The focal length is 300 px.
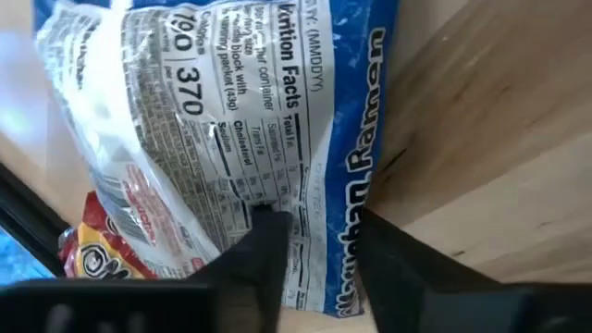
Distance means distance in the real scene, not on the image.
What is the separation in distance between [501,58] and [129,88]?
103mm

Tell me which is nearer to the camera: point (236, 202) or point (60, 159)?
point (236, 202)

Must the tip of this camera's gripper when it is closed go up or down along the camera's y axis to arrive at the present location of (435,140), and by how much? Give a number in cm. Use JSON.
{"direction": "up", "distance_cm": 2.8}

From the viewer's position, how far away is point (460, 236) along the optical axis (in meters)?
0.10

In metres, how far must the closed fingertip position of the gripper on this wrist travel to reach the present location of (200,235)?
0.05

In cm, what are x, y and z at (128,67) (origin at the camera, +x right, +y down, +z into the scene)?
(-5.0, -3.0, 8.7)

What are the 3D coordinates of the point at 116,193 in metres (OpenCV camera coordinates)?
(-0.071, 0.010, 0.116)

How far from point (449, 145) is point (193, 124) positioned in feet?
0.26

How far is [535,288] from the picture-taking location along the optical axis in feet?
0.12

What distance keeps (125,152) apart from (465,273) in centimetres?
10.4

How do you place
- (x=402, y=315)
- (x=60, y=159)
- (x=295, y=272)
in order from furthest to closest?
1. (x=60, y=159)
2. (x=295, y=272)
3. (x=402, y=315)

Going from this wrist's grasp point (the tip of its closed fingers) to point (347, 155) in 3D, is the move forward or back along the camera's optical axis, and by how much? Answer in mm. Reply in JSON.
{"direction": "back", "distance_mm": 24}

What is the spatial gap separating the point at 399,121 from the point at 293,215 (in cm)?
4.5

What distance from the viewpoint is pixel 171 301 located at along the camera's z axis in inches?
1.36

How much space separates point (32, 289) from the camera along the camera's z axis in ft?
0.11

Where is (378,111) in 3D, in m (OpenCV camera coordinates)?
(0.022, -0.016, 0.083)

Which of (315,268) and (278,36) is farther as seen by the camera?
(315,268)

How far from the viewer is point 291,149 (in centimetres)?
8.8

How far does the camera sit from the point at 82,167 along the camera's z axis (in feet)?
0.66

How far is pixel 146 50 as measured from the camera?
0.08m

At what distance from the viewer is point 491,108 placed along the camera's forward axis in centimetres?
8.2

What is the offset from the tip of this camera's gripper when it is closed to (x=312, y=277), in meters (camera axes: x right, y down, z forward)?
(-0.005, 0.021, 0.001)

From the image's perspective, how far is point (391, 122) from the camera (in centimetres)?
9.6

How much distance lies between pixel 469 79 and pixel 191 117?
79 mm

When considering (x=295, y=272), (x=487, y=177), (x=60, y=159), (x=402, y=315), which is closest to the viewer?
(x=402, y=315)

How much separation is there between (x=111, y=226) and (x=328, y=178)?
0.14 metres
